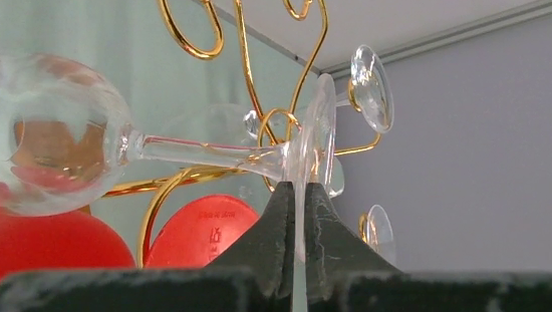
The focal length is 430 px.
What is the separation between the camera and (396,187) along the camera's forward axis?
0.964 meters

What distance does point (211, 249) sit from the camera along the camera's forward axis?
0.515ft

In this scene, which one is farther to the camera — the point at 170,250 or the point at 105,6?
the point at 105,6

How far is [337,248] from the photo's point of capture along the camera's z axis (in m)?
0.086

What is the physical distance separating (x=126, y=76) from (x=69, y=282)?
0.581 meters

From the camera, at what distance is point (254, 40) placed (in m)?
0.838

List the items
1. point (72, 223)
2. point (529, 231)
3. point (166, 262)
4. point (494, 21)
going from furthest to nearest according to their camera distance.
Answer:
point (494, 21) > point (529, 231) > point (72, 223) > point (166, 262)

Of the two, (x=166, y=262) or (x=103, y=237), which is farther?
(x=103, y=237)

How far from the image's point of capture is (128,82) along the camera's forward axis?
0.577m

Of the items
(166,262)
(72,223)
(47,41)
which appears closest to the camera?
(166,262)

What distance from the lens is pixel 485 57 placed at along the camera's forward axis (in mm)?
883

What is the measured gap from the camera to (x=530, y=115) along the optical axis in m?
0.819

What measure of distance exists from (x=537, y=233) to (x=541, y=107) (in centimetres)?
24.6

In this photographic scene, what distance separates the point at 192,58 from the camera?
685mm

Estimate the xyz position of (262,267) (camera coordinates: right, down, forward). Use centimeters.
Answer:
(-0.2, 2.0, 7.8)

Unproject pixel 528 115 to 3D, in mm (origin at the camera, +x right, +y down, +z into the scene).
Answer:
(507, -80, 823)

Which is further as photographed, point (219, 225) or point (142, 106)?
point (142, 106)

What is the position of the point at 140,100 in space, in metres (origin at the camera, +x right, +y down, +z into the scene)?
(-0.180, -0.074, 0.586)

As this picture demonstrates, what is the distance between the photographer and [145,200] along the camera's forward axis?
1.862 feet

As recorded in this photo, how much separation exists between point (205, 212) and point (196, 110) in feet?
1.723

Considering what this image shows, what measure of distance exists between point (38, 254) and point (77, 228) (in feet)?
0.068

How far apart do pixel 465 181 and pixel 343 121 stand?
1.063 feet
